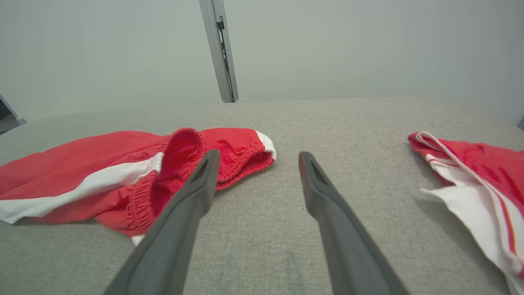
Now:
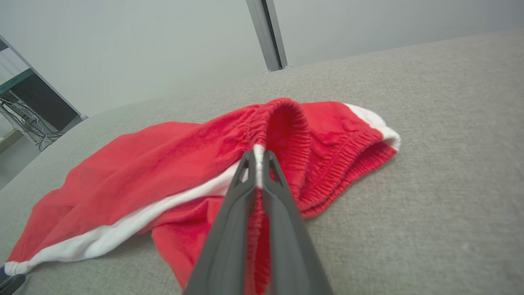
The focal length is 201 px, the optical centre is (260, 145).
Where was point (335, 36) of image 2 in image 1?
[277, 83]
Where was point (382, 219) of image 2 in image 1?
[261, 196]
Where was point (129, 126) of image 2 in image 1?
[85, 132]
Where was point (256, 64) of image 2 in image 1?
[211, 94]
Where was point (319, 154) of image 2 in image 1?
[231, 159]
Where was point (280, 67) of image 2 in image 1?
[232, 100]
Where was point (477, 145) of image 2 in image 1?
[323, 160]
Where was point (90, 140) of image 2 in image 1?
[40, 141]
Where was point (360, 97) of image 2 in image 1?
[272, 128]
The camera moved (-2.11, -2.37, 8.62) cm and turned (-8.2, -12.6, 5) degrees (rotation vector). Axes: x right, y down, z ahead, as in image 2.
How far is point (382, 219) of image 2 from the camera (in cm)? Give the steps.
In image 1: (261, 196)
Lens distortion: small
Without the rotation = (261, 196) rotated by (8.2, 12.6, -5) degrees = (309, 165)
Shift in x = 309 - 382 = -73 px
Pixels from centre = 309 - 260 = 49 px
Depth = (focal length * move right - pixels from centre * move ahead) / shift = (201 * (-2.11) - 49 * 8.62) / (-73) = (-424.11 - 422.38) / (-73) = -846.49 / (-73) = 11.6 cm
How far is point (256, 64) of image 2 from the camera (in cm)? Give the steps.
In image 1: (211, 94)
Lens distortion: small
Without the rotation = (211, 94) rotated by (8.2, 12.6, -5) degrees = (249, 67)
Shift in x = 249 - 256 = -7 px, too small to triangulate
Depth by eye ~ 61.1 cm
